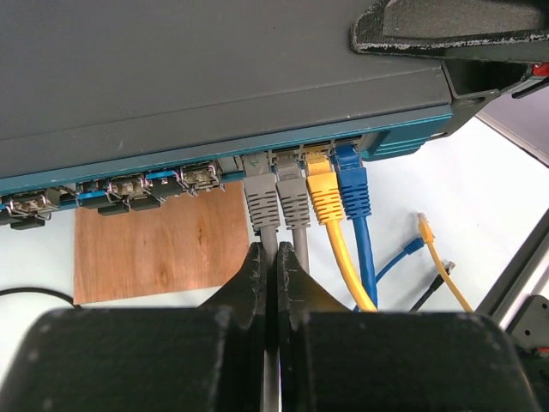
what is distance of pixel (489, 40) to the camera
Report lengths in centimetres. 13 centimetres.
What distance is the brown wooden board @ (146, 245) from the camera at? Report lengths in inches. Depth: 17 inches.
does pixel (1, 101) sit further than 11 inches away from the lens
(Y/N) N.
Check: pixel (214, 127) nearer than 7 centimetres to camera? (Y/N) N.
